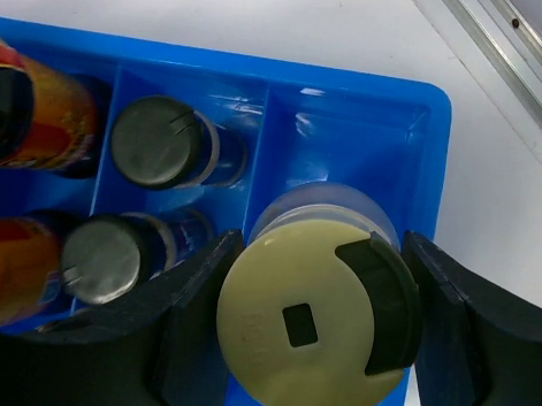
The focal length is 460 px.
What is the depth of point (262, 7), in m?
0.300
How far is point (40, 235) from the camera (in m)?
0.244
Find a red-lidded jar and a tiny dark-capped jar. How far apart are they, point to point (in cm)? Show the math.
Red-lidded jar: pixel (28, 115), depth: about 19.9 cm
Tiny dark-capped jar: pixel (166, 145), depth: about 18.9 cm
Gap in the image plane: about 6.7 cm
Depth gap = 19.9 - 18.9 = 1.0 cm
Straight-line distance = sqrt(gap in the image plane^2 + depth gap^2) = sqrt(6.7^2 + 1.0^2) = 6.8 cm
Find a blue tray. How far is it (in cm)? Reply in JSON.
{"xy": [367, 132], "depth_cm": 28.6}
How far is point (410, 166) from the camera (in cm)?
25.2
